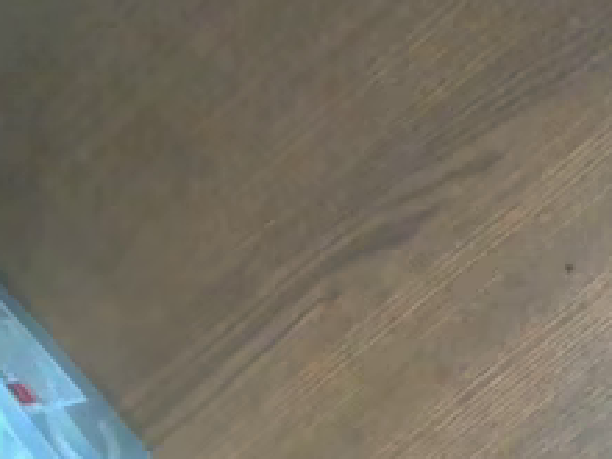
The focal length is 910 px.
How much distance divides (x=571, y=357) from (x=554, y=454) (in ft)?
0.141

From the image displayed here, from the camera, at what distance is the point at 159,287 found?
0.446 metres

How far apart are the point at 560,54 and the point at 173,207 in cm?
19.8

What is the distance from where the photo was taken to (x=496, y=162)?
40.8cm

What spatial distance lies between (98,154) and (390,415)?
0.192 metres

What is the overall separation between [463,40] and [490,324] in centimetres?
13.1

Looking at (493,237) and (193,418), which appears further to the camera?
(193,418)

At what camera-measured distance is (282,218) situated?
0.432 m

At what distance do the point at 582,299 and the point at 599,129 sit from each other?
0.250 feet

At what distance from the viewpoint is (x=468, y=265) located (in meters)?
0.410

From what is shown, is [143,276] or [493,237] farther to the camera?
[143,276]

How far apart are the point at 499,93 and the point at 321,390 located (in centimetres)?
16.0

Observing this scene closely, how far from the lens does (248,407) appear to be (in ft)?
1.418

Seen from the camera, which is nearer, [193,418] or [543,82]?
[543,82]

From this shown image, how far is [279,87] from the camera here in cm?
43.5

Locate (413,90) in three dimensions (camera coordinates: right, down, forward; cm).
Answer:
(5.1, -6.5, 41.9)

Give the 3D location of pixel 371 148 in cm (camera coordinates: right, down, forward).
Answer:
(3.1, -3.8, 42.3)

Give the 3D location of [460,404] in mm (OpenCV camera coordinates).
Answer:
(70, 78, 408)

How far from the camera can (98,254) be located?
454 millimetres

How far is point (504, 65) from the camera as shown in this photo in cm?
40.9

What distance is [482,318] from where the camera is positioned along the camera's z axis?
1.335 ft
